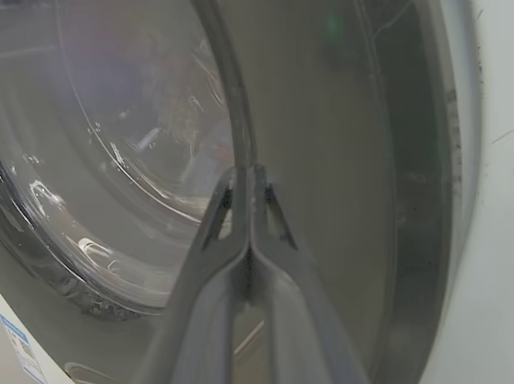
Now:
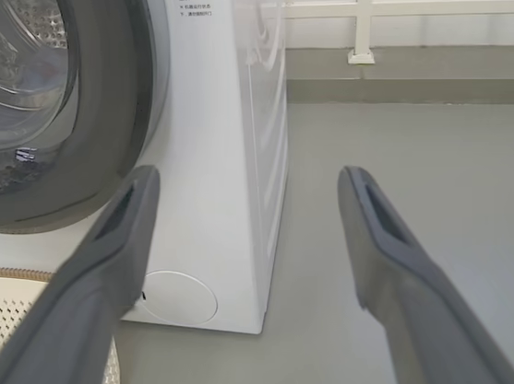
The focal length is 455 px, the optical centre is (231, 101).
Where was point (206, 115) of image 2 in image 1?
out of view
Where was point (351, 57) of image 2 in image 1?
out of view
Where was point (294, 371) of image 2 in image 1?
out of view
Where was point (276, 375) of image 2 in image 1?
out of view
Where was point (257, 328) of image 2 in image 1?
out of view
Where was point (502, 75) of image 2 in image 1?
out of view
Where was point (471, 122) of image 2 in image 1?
out of view
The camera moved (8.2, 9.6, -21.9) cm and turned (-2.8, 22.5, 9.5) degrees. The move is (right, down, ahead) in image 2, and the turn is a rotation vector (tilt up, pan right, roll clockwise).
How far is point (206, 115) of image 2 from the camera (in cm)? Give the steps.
Same point in image 1: out of view, so can't triangulate
Depth ~ 44.0 cm
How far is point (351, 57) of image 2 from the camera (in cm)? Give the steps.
Same point in image 1: out of view, so can't triangulate
Depth ~ 120.0 cm
